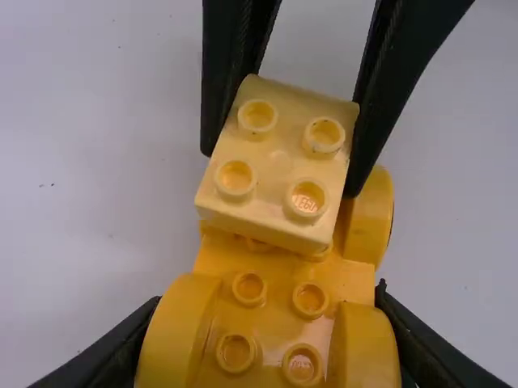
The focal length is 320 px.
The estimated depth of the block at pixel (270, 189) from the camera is 7.5 centimeters.
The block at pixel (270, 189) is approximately 3.2 centimeters in width.
